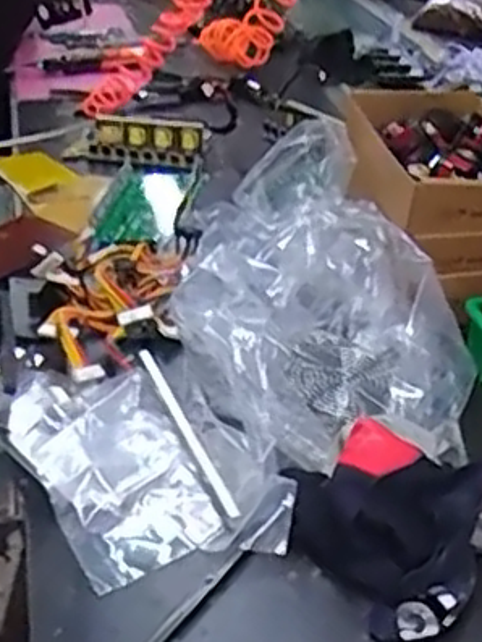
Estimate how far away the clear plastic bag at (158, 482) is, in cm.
91.9
